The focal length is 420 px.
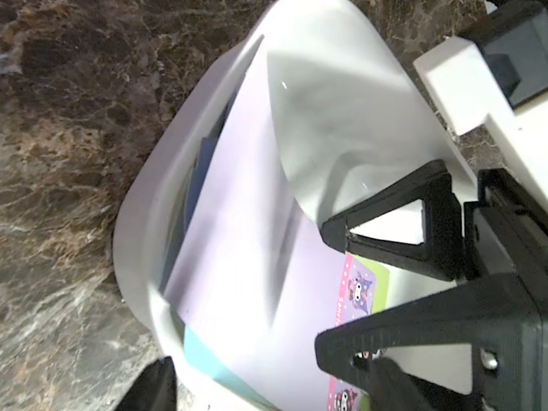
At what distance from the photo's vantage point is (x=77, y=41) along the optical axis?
0.170 m

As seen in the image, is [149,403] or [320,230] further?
[320,230]

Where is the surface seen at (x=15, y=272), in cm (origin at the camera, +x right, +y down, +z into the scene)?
(-9.7, 2.3, 15.9)

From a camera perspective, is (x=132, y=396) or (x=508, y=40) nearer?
(x=132, y=396)

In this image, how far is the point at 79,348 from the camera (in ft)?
0.575

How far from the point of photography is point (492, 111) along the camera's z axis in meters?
0.156

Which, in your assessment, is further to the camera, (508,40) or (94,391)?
(94,391)

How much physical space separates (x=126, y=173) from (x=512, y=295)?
15.7cm

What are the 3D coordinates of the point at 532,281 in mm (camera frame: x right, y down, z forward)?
(88, 23, 150)

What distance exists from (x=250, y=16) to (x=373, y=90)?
8.2 cm

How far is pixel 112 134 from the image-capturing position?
0.595 ft

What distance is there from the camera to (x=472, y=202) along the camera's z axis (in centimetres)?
23.4

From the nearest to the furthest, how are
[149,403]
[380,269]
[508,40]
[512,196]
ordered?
[149,403] → [508,40] → [512,196] → [380,269]

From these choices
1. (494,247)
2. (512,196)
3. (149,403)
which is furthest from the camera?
(512,196)

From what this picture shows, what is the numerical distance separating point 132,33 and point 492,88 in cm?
15.5

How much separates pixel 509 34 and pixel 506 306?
88 millimetres

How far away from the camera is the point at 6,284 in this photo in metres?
0.158

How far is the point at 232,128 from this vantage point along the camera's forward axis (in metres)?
0.142

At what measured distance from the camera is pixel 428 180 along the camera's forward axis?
0.764ft

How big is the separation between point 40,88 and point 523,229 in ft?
0.664

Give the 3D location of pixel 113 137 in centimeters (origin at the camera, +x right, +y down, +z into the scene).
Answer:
(-7.1, -2.9, 18.1)

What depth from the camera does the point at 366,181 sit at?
27.3 centimetres

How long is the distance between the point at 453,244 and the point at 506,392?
99 millimetres
